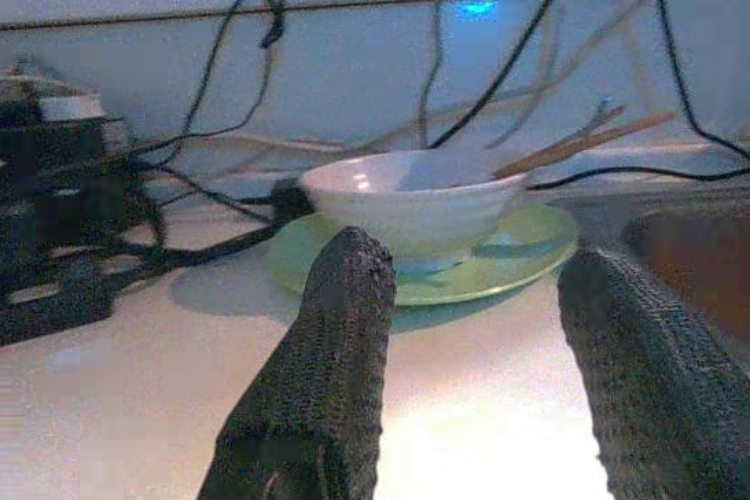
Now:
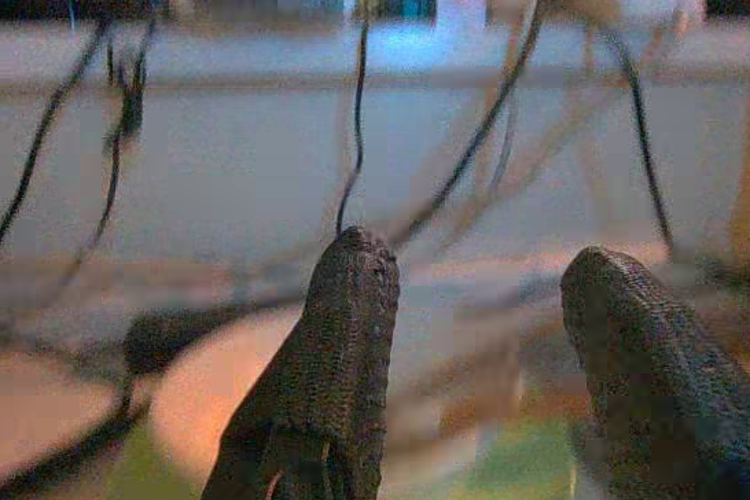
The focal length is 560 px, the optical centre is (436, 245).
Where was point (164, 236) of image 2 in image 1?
[298, 121]
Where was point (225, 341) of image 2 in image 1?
[344, 165]
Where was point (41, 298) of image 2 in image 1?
[216, 165]
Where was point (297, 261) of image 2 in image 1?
[393, 141]
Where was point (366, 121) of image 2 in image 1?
[444, 29]
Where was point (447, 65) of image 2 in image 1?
out of view
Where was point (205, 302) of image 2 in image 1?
hidden
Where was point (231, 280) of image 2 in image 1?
[345, 155]
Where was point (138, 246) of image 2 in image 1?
[280, 128]
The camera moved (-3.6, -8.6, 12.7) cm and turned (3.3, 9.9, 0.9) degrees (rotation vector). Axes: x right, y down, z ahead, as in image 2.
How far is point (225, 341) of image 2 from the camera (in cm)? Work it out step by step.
Same point in image 1: (344, 165)
Lens distortion: small
Corrected for the turn = (344, 165) rotated by (-3.3, -9.9, -0.9) degrees = (241, 197)
Parallax in y = 197 - 341 = -144 px
Pixels from centre = 197 - 245 = -48 px
Depth = (focal length * move down - pixels from centre * move ahead) / parallax = (560 * (-8.6) - (-48) * 12.7) / (-144) = (-4816 - (-609.6)) / (-144) = -4206.4 / (-144) = 29.2 cm
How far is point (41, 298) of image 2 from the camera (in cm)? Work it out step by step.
Same point in image 1: (216, 165)
Lens distortion: small
Corrected for the turn = (216, 165) rotated by (-3.3, -9.9, -0.9) degrees = (96, 197)
Parallax in y = 197 - 298 = -101 px
Pixels from centre = 197 - 245 = -48 px
Depth = (focal length * move down - pixels from centre * move ahead) / parallax = (560 * (-8.6) - (-48) * 12.7) / (-101) = (-4816 - (-609.6)) / (-101) = -4206.4 / (-101) = 41.6 cm
